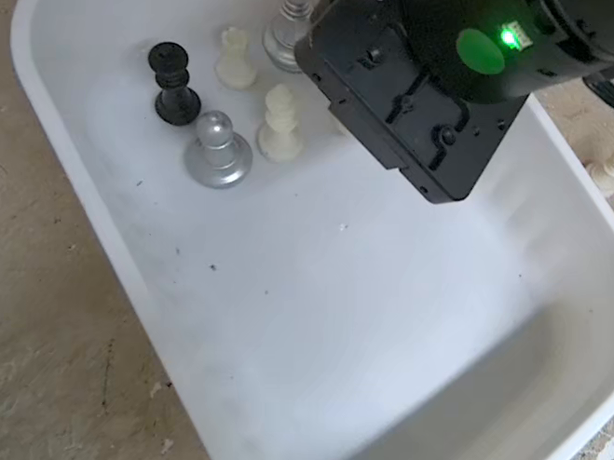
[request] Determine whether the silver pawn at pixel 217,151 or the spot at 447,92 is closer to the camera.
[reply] spot at 447,92
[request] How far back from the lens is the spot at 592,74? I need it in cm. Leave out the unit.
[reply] 14.9
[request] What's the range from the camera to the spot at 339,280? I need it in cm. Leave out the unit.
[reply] 28.5
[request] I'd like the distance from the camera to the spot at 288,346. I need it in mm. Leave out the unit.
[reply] 276
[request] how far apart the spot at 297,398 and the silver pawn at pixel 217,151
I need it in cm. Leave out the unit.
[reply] 10.3
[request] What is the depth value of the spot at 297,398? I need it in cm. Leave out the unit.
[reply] 26.9
